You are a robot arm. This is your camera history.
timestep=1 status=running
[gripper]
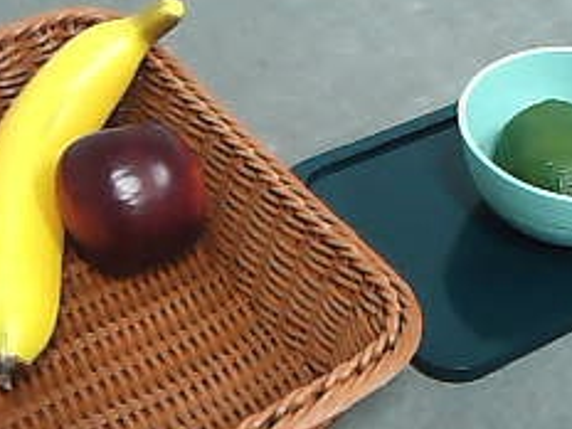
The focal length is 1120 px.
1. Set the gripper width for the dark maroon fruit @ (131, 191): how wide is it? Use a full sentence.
The real width of the dark maroon fruit @ (131, 191) is roughly 6 cm.
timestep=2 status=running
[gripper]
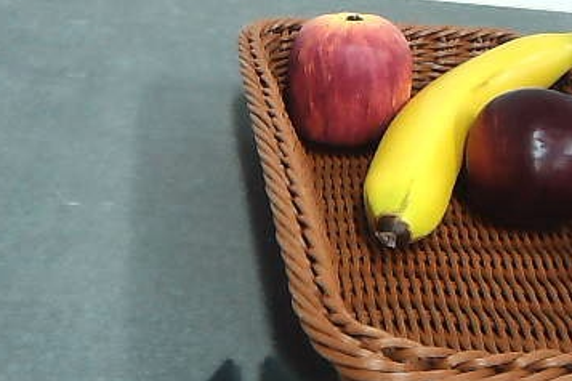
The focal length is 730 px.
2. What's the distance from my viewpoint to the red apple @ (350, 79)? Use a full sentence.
The red apple @ (350, 79) is at a depth of 38 cm.
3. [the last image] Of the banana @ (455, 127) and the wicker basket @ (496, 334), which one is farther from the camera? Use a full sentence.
Of the wicker basket @ (496, 334) and the banana @ (455, 127), the more distant from the viewpoint is the banana.
